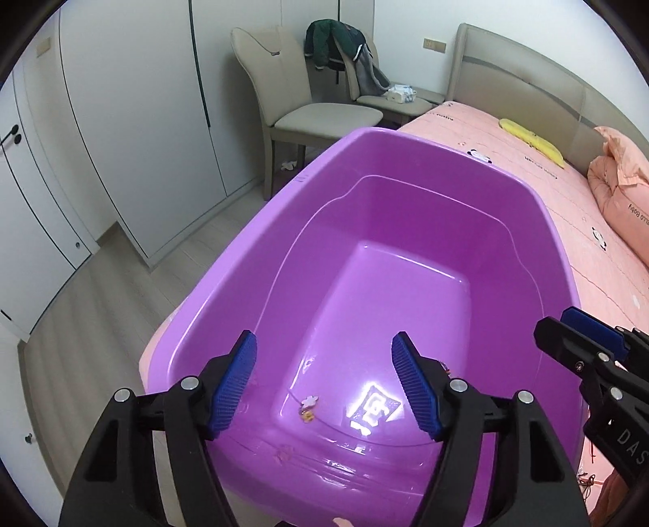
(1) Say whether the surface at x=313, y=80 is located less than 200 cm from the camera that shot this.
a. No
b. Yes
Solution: b
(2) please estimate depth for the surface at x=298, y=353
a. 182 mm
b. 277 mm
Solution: b
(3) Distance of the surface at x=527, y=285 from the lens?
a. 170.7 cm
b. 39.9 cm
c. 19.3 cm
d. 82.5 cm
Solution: c
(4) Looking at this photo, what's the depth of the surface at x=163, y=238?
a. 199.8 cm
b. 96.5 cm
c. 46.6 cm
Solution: b
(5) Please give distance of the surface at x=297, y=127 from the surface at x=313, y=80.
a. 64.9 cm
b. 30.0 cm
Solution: a
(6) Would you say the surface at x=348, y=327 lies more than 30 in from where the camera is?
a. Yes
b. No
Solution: b
